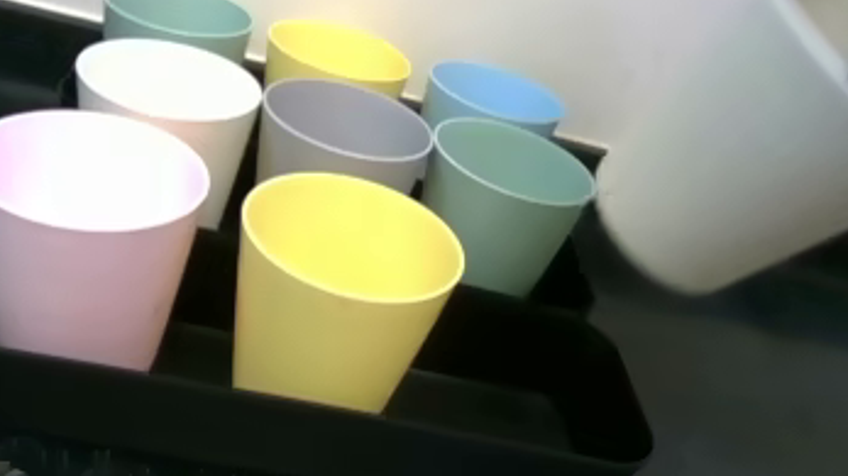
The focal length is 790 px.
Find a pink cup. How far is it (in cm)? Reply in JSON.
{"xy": [86, 186], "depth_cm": 30.4}
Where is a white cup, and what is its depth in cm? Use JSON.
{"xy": [164, 84], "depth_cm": 37.6}
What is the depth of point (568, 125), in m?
0.614
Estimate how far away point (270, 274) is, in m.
0.266
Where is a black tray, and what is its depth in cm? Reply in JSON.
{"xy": [445, 455], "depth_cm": 30.0}
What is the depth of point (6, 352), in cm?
26.3
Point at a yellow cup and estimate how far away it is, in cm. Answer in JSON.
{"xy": [353, 259], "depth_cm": 32.8}
